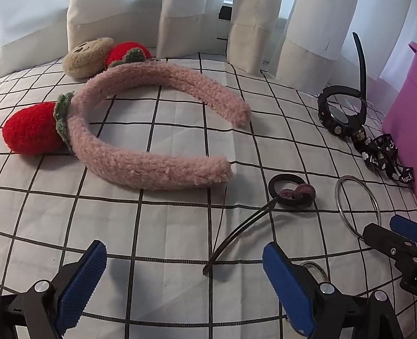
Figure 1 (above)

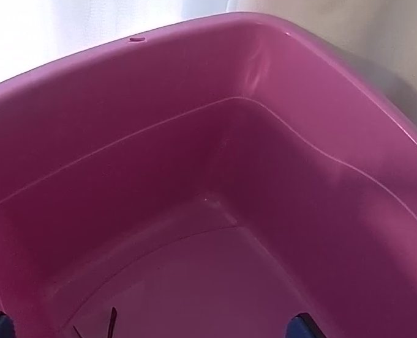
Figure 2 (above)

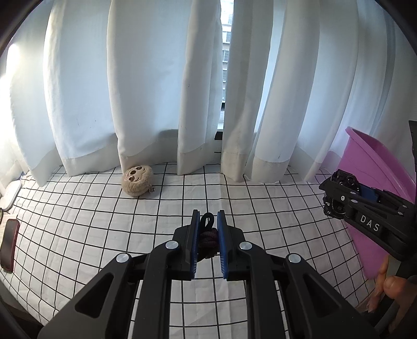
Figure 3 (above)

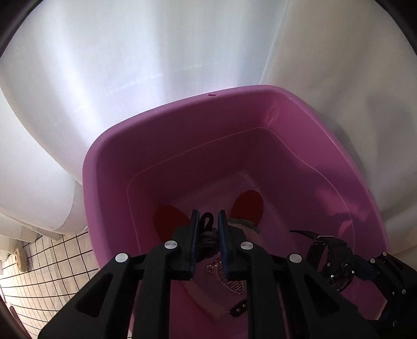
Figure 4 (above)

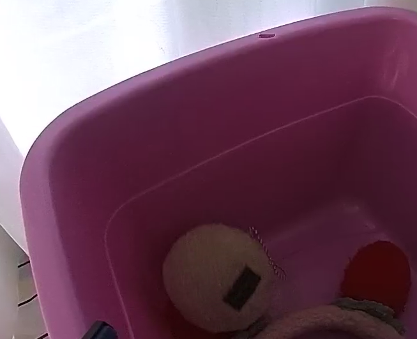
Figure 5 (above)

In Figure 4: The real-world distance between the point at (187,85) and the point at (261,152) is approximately 15 centimetres.
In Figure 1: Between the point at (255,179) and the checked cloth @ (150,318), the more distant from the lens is the point at (255,179).
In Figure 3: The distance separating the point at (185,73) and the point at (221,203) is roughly 25 centimetres.
